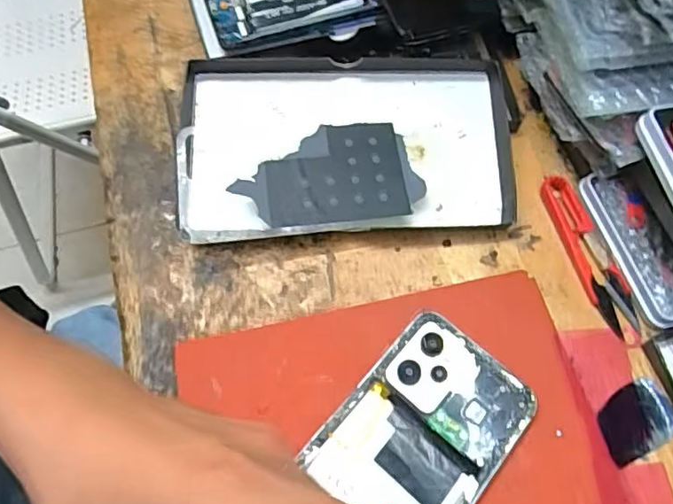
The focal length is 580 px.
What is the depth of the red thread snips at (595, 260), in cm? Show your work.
Edges: (548, 175), (634, 345)
Real span ≈ 11.4 cm
Span in the image = √((634 - 548)² + (345 - 175)²) = 191 px
Distance = focal length × real span / span in the image = 580 × 11.4 / 191 = 34.6 cm
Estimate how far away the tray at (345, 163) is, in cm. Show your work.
Edges: (176, 154), (511, 137)
Real span ≈ 20.6 cm
Span in the image = √((511 - 176)² + (154 - 137)²) = 335 px
Distance = focal length × real span / span in the image = 580 × 20.6 / 335 = 35.7 cm
